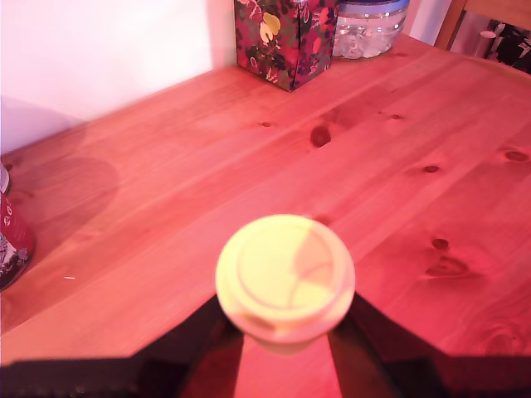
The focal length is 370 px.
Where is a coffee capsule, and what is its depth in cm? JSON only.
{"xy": [286, 276], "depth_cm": 8.9}
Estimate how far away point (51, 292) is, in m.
0.341
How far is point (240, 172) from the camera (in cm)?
44.3
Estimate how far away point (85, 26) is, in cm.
45.5
